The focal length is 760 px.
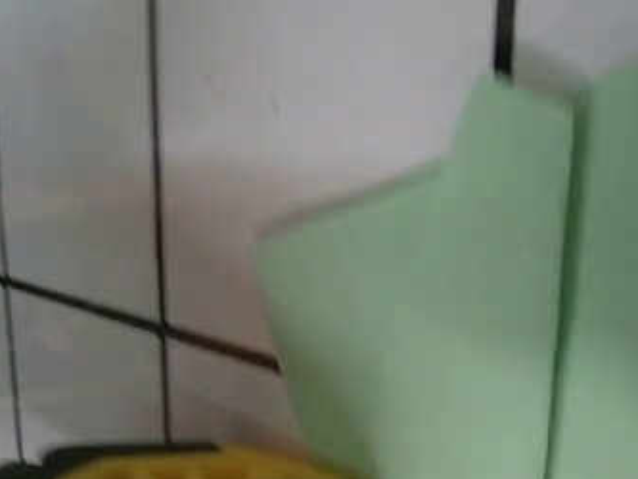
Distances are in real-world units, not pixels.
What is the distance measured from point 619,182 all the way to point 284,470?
0.296 feet

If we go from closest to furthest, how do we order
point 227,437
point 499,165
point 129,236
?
point 499,165
point 227,437
point 129,236

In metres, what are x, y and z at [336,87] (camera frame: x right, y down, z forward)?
(0.003, -0.029, 0.152)

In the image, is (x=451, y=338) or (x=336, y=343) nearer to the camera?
(x=451, y=338)

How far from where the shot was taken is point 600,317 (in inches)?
4.60

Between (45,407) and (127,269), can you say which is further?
(45,407)

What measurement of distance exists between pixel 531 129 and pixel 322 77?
0.157 feet

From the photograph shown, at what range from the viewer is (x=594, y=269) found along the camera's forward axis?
4.61 inches

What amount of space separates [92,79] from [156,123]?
3.2 centimetres

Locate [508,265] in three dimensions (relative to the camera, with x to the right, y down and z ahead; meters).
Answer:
(0.032, 0.005, 0.128)

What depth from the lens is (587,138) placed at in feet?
0.38

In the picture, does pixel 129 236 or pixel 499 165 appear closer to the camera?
pixel 499 165

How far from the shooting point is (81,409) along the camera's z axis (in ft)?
0.79

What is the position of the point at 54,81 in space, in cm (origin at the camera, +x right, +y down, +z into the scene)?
(-7.9, -4.7, 23.2)

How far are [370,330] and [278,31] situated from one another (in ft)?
0.21

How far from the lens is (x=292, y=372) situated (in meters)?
0.17

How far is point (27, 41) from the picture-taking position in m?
0.24

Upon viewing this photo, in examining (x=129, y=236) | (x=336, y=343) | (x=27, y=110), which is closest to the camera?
(x=336, y=343)

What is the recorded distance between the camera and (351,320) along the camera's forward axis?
6.06 inches

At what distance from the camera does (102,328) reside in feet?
0.74

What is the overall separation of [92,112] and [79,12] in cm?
2.7

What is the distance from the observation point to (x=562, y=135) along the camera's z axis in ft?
0.39

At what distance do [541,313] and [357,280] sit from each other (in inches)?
1.60
